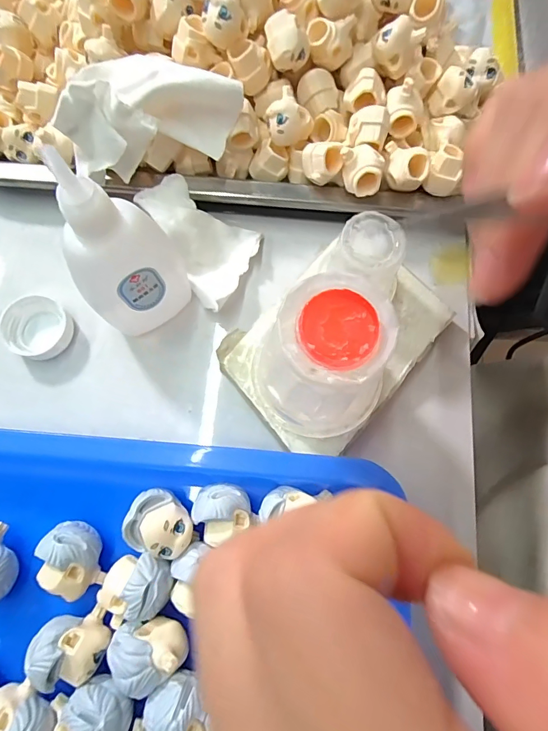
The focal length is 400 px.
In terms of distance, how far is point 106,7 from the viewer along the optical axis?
0.636 ft

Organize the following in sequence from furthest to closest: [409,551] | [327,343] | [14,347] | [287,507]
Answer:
[14,347] > [287,507] > [327,343] > [409,551]

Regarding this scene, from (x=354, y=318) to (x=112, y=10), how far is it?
0.197 meters

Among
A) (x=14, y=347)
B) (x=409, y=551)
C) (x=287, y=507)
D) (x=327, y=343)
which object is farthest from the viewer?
(x=14, y=347)

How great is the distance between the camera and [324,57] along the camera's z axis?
0.653ft

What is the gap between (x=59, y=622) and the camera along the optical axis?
0.152 metres

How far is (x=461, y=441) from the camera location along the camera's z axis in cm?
19.0

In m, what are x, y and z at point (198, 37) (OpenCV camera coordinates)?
(-0.036, -0.154, 0.190)

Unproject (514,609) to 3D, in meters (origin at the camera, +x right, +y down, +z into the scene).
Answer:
(0.034, 0.034, 0.057)

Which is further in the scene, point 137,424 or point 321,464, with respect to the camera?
point 137,424

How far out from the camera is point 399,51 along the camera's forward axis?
0.629 ft

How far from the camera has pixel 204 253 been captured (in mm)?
209

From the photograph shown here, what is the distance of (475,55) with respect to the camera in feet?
0.670

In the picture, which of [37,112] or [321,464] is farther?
[37,112]

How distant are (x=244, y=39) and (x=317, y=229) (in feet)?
0.306

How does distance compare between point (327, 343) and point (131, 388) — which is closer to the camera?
point (327, 343)

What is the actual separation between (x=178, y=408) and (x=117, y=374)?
0.035 metres

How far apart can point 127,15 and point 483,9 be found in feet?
0.738

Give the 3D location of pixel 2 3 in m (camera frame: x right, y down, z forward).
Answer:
(-0.150, -0.200, 0.223)

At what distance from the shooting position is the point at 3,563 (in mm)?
158

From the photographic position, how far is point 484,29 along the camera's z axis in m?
0.257

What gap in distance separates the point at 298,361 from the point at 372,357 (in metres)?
0.024

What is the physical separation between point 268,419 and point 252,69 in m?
0.168
